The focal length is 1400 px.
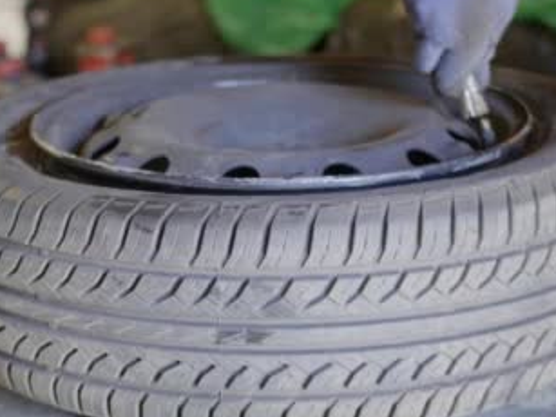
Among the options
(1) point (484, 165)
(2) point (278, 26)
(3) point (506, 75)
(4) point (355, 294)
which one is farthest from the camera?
(2) point (278, 26)

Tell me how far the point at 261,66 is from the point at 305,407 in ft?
2.12

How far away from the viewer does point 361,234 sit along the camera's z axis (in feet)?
3.66

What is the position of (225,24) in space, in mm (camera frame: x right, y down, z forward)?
(-113, -394, 3009)

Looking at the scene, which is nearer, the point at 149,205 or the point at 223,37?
the point at 149,205

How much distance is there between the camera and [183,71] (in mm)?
1690

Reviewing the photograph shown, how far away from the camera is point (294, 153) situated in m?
1.33

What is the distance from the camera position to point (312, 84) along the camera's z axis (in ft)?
5.25

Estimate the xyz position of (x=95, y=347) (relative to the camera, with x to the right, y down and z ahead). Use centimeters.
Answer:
(-15, 12, 116)

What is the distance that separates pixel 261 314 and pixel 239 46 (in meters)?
1.93

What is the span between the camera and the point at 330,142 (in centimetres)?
141

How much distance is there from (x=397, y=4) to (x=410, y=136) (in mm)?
1282

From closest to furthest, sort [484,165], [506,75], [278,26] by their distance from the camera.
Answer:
[484,165], [506,75], [278,26]

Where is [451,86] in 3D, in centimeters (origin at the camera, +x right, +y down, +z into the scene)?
(18, -13, 147)

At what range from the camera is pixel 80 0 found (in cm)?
395

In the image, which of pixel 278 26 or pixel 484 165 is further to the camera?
pixel 278 26

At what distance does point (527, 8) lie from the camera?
8.06ft

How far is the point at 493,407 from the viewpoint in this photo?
3.98 feet

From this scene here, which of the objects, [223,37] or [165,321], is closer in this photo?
[165,321]

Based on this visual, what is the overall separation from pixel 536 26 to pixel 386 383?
144 centimetres

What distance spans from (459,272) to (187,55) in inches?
80.1

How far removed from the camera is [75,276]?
3.77 ft

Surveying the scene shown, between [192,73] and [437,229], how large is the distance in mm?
628
